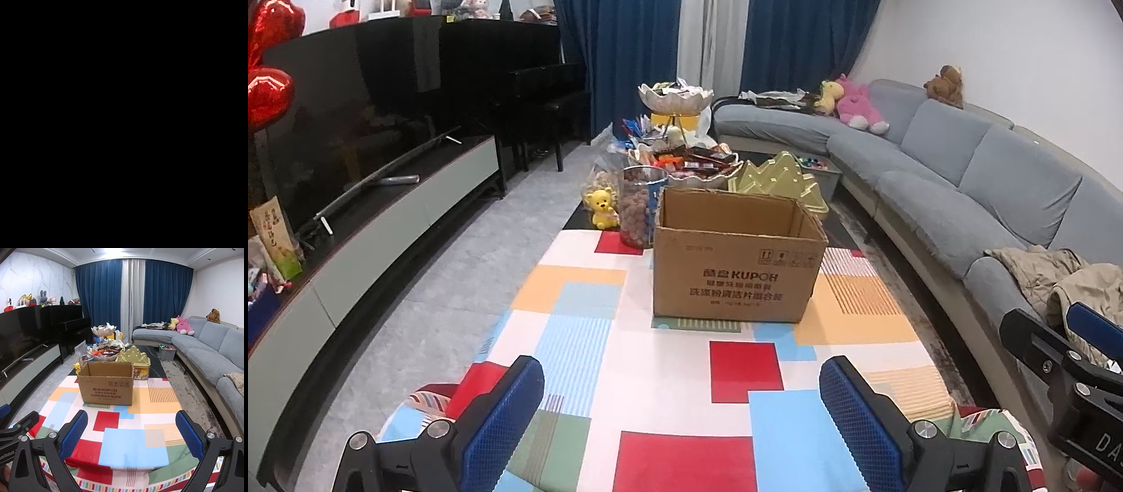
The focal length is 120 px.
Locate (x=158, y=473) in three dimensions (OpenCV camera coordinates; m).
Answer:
(0.103, 0.311, 0.228)

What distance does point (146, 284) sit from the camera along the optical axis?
2214mm

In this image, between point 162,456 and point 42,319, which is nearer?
point 162,456

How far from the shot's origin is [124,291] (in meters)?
2.32

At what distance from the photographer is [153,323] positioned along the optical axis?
2670 millimetres

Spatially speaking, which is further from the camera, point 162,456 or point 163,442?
point 163,442

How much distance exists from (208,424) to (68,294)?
3.64m

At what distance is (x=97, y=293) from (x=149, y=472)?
10.368 ft

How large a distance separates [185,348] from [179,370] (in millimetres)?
365

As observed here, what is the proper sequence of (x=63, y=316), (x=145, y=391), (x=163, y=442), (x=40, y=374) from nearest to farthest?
(x=163, y=442), (x=145, y=391), (x=40, y=374), (x=63, y=316)

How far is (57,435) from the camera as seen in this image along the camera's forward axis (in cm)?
7.0

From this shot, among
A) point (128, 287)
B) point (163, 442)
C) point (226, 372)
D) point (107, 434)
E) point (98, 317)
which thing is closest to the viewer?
point (163, 442)

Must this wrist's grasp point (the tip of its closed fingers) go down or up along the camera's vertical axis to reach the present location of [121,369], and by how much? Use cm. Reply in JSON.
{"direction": "up", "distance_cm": 4.7}

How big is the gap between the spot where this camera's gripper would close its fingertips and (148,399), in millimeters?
434

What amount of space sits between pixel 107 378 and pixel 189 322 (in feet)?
8.95

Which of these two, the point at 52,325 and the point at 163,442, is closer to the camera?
the point at 163,442

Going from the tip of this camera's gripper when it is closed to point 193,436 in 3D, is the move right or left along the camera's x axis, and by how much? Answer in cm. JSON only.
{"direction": "right", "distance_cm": 4.4}

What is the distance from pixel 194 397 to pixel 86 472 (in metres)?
1.21

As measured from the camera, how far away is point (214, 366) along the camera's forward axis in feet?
2.65

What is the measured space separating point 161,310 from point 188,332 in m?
0.95

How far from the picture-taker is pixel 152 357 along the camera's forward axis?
998 mm

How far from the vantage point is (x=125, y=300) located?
2426 millimetres

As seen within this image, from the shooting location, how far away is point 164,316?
101.48 inches

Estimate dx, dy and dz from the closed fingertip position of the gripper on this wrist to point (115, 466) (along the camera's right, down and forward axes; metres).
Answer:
(-0.039, 0.249, 0.138)

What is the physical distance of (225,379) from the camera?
25.49 inches

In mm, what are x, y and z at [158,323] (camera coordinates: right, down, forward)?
(799, -1060, 2398)

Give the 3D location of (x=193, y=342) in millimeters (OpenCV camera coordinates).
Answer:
(1124, -461, 1551)
